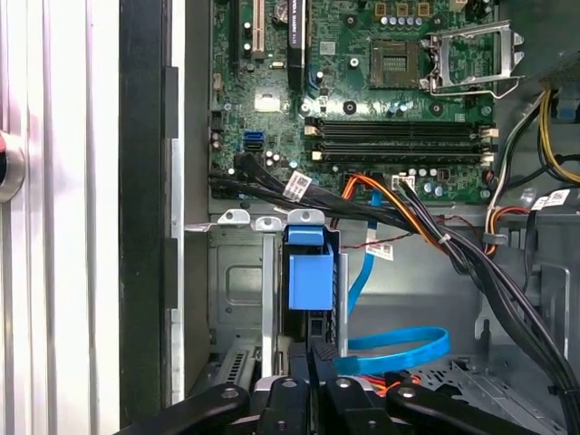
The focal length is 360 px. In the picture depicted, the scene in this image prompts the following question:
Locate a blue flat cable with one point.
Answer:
[402,361]

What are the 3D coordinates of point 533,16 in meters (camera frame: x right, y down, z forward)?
(0.186, -0.155, 0.269)

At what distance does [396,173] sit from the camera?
30.2 centimetres

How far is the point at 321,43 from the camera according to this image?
0.310 m

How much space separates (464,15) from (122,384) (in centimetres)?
36.7

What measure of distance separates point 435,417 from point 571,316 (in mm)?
179

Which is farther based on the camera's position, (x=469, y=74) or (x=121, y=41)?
(x=469, y=74)

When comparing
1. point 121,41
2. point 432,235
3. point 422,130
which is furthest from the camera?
point 422,130

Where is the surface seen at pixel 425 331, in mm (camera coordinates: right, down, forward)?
(81, 64, 210)

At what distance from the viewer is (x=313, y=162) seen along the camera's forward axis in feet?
1.013

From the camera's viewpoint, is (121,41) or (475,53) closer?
(121,41)

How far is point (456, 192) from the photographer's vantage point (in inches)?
12.25

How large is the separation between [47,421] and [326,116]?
0.383 m

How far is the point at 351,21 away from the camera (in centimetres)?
30.8

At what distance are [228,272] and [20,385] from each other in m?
0.226

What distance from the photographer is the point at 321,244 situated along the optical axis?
0.168 metres

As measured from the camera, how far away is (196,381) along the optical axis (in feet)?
0.869

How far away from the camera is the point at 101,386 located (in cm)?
33.6

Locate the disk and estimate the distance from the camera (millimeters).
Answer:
(310, 273), 171 millimeters

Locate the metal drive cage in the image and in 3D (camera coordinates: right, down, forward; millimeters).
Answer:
(237, 282), at (-45, 55, 328)
